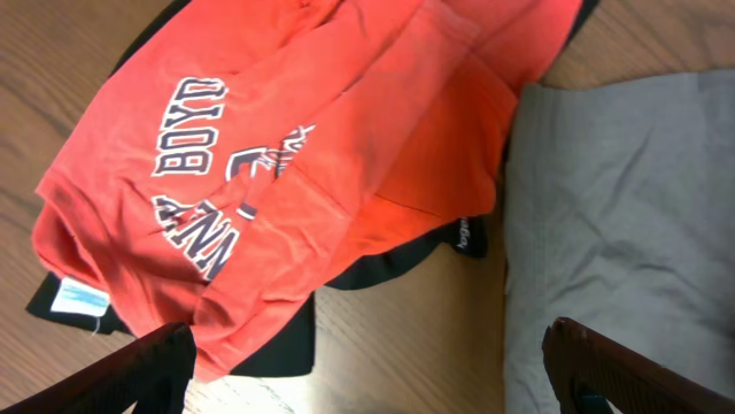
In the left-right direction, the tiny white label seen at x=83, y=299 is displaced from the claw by 0.21 metres to the left.
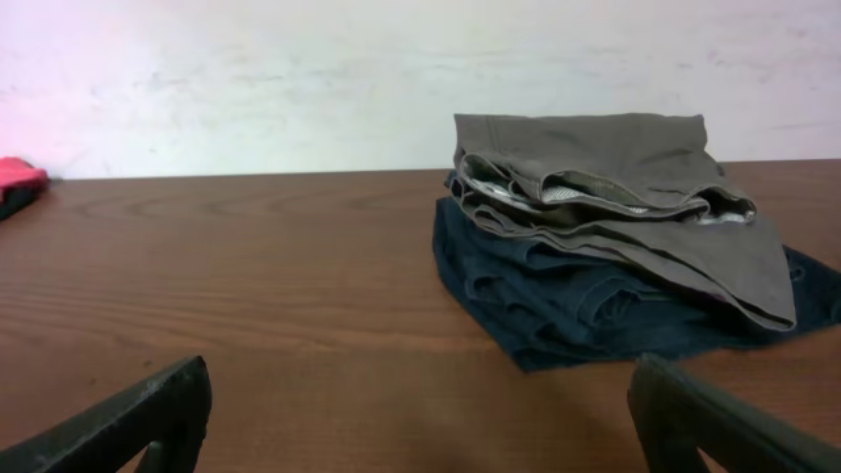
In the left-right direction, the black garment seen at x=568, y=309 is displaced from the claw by 0.11 metres to the right.
